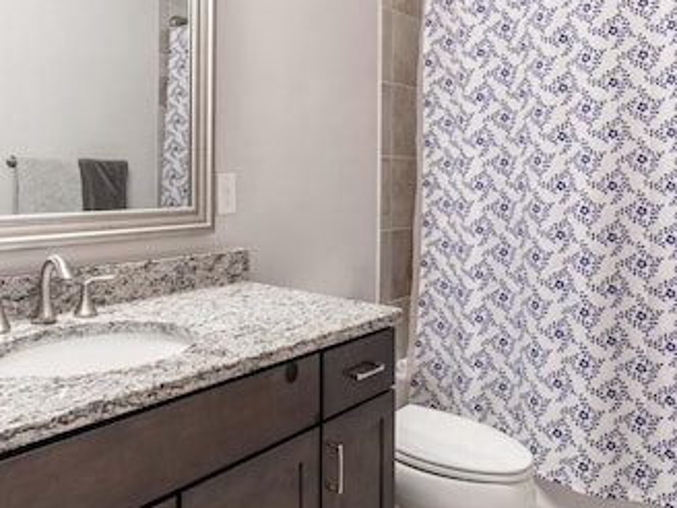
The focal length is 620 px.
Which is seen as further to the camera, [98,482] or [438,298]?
[438,298]

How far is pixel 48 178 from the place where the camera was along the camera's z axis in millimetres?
1260

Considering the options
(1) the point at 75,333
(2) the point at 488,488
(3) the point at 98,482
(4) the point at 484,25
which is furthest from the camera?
(4) the point at 484,25

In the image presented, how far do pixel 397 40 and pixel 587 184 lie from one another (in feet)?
2.71

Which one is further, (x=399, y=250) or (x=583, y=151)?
(x=399, y=250)

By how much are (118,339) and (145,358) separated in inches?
2.9

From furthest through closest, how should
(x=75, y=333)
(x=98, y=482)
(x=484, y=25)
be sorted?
(x=484, y=25)
(x=75, y=333)
(x=98, y=482)

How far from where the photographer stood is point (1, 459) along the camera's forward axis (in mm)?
717

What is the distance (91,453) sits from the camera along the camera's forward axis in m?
0.82

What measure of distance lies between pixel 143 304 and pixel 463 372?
123cm

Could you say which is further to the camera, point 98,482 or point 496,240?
point 496,240

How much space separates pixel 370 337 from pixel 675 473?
1098 millimetres

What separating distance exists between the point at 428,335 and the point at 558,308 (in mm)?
475

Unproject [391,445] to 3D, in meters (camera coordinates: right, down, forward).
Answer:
(0.11, 0.42, 1.47)

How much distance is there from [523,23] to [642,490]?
4.68 ft

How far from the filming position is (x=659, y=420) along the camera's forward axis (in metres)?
1.92

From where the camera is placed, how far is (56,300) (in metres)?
1.26

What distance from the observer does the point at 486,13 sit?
205 centimetres

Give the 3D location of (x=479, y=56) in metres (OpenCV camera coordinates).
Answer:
(0.46, -0.66, 2.08)

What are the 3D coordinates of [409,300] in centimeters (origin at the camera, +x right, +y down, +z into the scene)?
(26, 17, 244)

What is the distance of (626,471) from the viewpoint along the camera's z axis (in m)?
2.01

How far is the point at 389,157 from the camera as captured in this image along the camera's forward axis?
2253mm

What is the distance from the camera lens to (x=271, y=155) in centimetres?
178
